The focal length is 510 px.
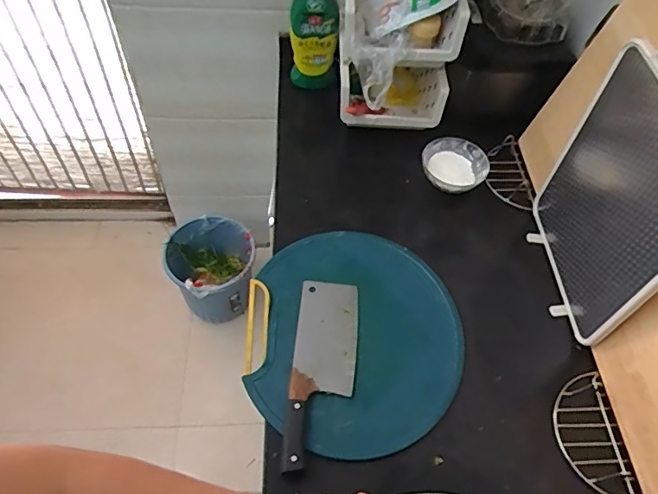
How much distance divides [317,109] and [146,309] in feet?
2.67

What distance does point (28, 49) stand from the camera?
1364mm

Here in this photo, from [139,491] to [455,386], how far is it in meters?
0.48

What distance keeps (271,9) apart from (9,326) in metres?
1.19

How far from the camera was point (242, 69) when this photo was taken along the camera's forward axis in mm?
1246

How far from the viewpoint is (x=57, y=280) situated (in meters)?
1.57

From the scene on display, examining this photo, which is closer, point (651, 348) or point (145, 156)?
point (651, 348)

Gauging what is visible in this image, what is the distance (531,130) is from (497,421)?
0.58 metres

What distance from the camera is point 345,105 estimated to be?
95.2 centimetres

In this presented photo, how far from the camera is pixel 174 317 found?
5.100 ft

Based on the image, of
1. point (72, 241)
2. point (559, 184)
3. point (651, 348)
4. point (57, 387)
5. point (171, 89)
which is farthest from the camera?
point (72, 241)

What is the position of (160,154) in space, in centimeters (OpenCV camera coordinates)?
(-49.7, -27.3, 150.2)

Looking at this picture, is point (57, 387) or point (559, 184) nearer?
point (559, 184)

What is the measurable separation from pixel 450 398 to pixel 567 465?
17.1 centimetres

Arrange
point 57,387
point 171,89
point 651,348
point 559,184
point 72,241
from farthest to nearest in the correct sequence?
point 72,241
point 57,387
point 171,89
point 559,184
point 651,348

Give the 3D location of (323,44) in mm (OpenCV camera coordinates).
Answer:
(-10, -412, 1037)

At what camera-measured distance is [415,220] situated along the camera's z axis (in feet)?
3.71

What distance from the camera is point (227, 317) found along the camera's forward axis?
1555 millimetres

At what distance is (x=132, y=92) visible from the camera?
141.7 centimetres

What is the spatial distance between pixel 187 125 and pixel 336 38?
53.2 centimetres

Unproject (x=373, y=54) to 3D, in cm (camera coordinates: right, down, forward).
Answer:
(7.4, -32.2, 85.0)

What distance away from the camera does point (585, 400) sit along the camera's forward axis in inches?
29.02

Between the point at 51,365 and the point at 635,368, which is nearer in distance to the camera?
the point at 635,368
